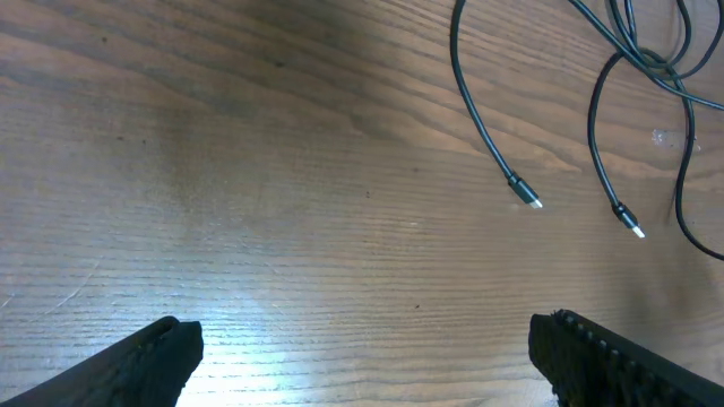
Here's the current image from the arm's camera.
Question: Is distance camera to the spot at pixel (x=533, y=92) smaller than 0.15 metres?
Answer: No.

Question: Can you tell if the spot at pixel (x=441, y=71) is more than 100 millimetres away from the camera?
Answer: Yes.

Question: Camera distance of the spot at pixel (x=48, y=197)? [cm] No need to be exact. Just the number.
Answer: 17

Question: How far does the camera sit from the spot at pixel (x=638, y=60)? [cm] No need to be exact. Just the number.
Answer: 33

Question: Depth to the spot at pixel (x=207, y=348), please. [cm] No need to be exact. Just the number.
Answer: 20

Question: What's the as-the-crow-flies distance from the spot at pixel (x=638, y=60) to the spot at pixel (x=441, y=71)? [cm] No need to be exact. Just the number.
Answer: 22

